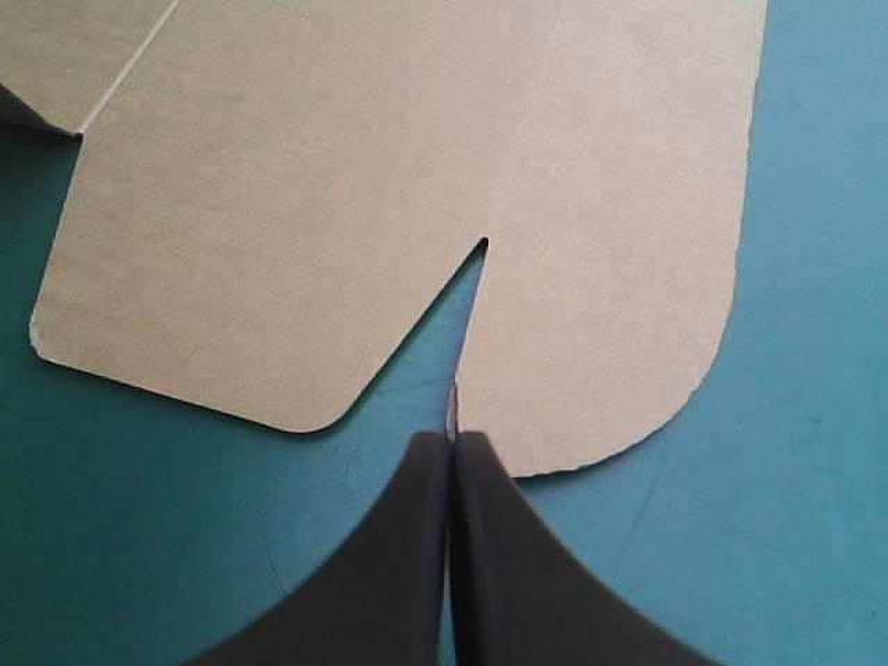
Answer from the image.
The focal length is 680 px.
Straight-line range from the fingertips to the notch seen at (479, 255): 0.157 m.
